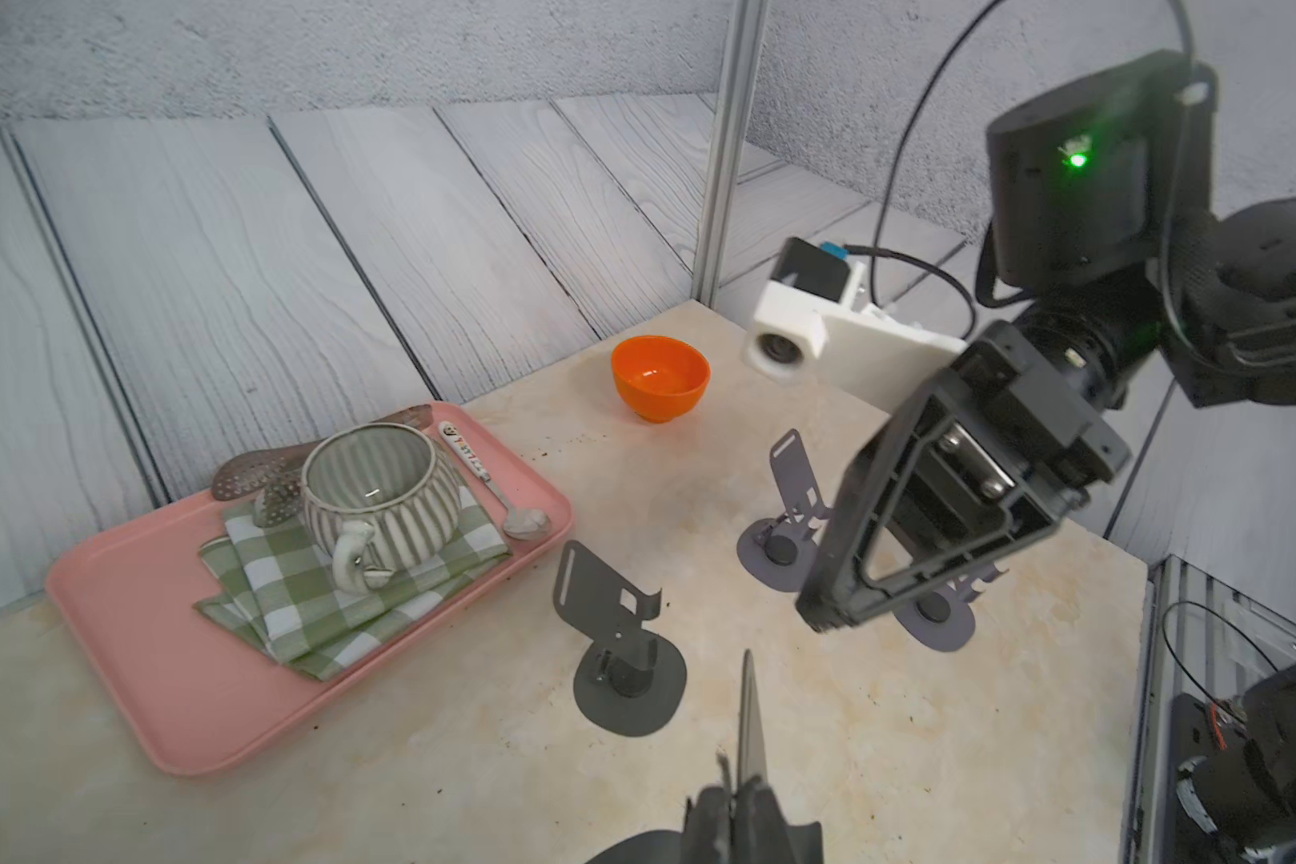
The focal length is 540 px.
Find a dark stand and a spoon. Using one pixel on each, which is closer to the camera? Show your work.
Dark stand: at (624, 686), depth ≈ 40.0 cm
Spoon: at (528, 523), depth ≈ 46.5 cm
Depths: 40.0 < 46.5
Closer to the camera: dark stand
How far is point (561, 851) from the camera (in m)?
0.330
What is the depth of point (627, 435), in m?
0.588
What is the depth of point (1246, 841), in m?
0.402
